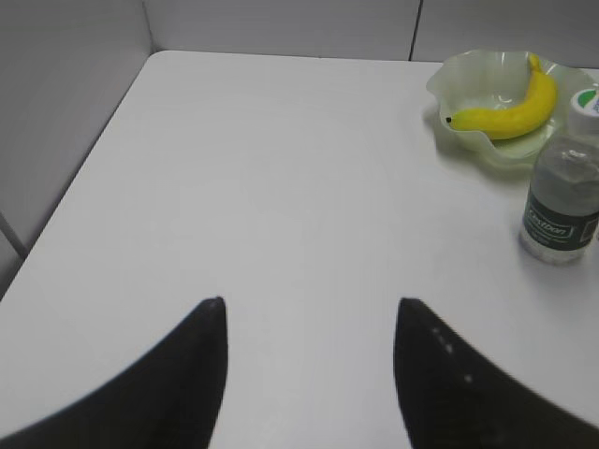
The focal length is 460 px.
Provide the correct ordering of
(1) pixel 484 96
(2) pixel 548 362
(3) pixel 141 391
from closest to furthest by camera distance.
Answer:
(3) pixel 141 391 < (2) pixel 548 362 < (1) pixel 484 96

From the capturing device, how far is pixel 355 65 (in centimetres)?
69.0

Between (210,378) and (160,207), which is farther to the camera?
(160,207)

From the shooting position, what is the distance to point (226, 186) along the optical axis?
1.674ft

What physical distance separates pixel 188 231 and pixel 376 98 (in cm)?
32.4

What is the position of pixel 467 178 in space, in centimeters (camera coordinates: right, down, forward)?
(19.0, -3.6, 52.0)

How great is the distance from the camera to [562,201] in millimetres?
393

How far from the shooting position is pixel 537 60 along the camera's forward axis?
60.0cm

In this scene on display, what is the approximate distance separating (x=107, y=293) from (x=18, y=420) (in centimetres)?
11.5

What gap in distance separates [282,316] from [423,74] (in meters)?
0.445

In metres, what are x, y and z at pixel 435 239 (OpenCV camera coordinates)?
(0.136, 0.030, 0.458)

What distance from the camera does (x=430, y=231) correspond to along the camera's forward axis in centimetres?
46.6

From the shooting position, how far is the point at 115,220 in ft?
1.563

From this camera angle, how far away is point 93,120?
554 mm

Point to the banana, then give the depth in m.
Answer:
[505,108], 0.554 m

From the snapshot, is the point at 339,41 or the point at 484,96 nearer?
the point at 484,96

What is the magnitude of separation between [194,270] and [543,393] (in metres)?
0.306

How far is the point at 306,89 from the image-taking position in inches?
25.44

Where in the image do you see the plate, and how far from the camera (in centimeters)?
(462, 79), 60.7 centimeters
